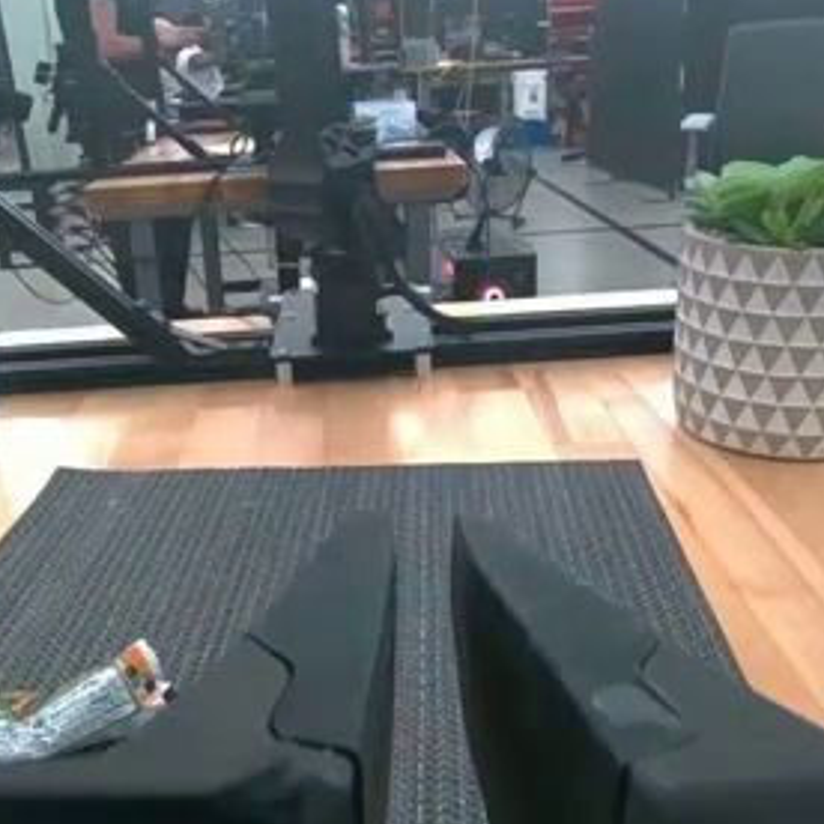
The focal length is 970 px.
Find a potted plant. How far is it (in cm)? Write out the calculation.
Location: (801, 243)
Opposite edges: (774, 454), (812, 158)
Size in the image = √((812 - 774)² + (454 - 158)²) = 298 px
True size ≈ 17.2 cm
Distance = focal length · true size / size in the image = 970 · 17.2 / 298 = 56.0 cm
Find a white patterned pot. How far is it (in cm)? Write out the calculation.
Location: (795, 314)
Opposite edges: (790, 458), (798, 252)
Size in the image = √((798 - 790)² + (458 - 252)²) = 206 px
True size ≈ 12.0 cm
Distance = focal length · true size / size in the image = 970 · 12.0 / 206 = 56.5 cm
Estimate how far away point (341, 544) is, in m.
0.092
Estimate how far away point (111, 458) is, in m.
0.633
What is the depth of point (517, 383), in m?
0.720
